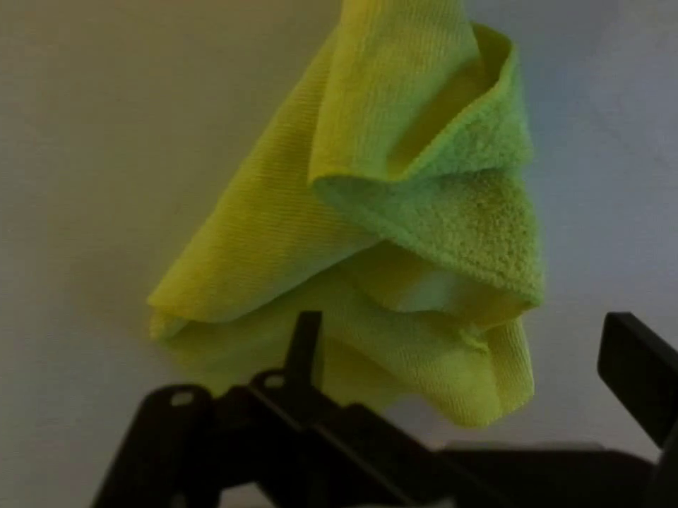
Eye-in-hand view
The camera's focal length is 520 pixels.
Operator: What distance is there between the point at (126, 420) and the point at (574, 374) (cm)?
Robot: Estimated: 25.6 centimetres.
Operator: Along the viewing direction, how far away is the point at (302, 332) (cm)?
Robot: About 14.1 centimetres.
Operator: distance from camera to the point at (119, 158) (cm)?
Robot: That's 24.5 centimetres.
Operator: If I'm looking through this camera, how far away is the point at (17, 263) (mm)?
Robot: That's 271 millimetres.
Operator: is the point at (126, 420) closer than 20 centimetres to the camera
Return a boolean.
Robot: False
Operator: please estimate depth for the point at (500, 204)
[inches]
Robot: It's about 7.7 inches away.
